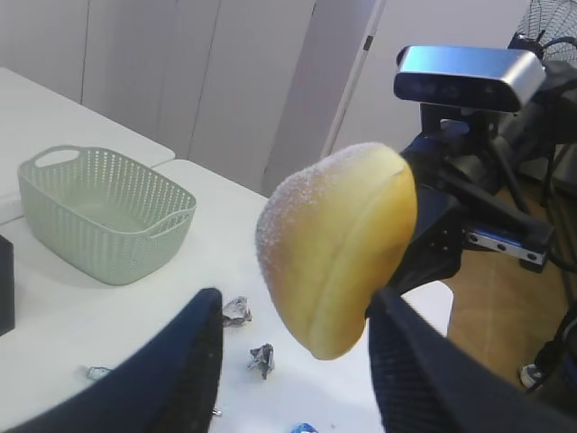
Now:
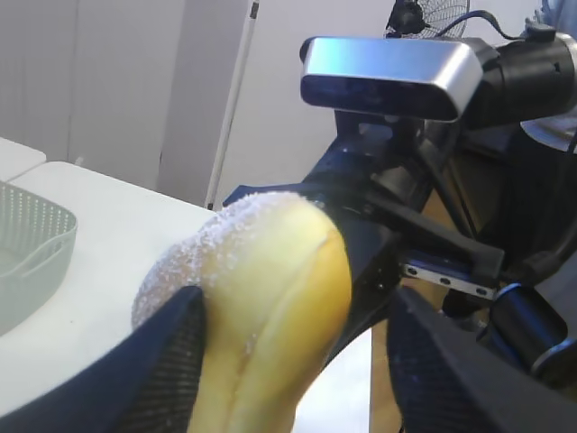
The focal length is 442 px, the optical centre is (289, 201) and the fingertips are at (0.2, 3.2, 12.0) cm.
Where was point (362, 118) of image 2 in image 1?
[443, 112]
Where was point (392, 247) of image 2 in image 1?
[458, 214]
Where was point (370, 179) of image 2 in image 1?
[443, 159]
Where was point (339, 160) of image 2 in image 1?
[420, 143]
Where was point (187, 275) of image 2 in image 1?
[303, 190]
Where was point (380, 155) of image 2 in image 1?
[456, 145]
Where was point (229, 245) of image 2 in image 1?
[334, 169]
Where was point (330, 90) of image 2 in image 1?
[417, 86]
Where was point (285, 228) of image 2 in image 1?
[373, 159]
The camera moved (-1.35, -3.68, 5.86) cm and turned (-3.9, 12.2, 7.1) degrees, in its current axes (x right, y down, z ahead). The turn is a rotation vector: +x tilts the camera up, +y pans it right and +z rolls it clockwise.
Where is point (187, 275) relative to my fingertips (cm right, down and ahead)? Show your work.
Match in image 1: (303, 190)
Lens distortion: small
Without the rotation = (303, 190) rotated by (3.9, -12.2, -7.1) degrees = (205, 164)
Parallax in y = 164 - 275 = -111 px
Pixels from centre = 164 - 201 = -37 px
Depth = (focal length · move down - pixels from centre · move ahead) / parallax = (442 · (-3.68) - (-37) · 5.86) / (-111) = (-1626.56 - (-216.82)) / (-111) = -1409.74 / (-111) = 12.7 cm
Right of the camera = (x - centre x) · depth / focal length = (187 - 289) · 12.7 / 442 = -2.9 cm
Down from the camera = (y - centre y) · depth / focal length = (275 - 201) · 12.7 / 442 = 2.1 cm
Offset = (right, down, depth) - fingertips = (-2.9, 2.1, 12.7) - (0.2, 3.2, 12.0) = (-3.1, -1.1, 0.7) cm
Would the fingertips close on that exact spot? maybe
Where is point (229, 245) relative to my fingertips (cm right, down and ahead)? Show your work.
Match in image 1: (334, 169)
Lens distortion: small
Without the rotation = (334, 169) rotated by (3.9, -12.2, -7.1) degrees = (233, 139)
Parallax in y = 139 - 245 = -106 px
Pixels from centre = 139 - 201 = -62 px
Depth = (focal length · move down - pixels from centre · move ahead) / parallax = (442 · (-3.68) - (-62) · 5.86) / (-106) = (-1626.56 - (-363.32)) / (-106) = -1263.24 / (-106) = 11.9 cm
Right of the camera = (x - centre x) · depth / focal length = (229 - 289) · 11.9 / 442 = -1.6 cm
Down from the camera = (y - centre y) · depth / focal length = (245 - 201) · 11.9 / 442 = 1.2 cm
Offset = (right, down, depth) - fingertips = (-1.6, 1.2, 11.9) - (0.2, 3.2, 12.0) = (-1.8, -2.0, -0.1) cm
Would the fingertips close on that exact spot? no
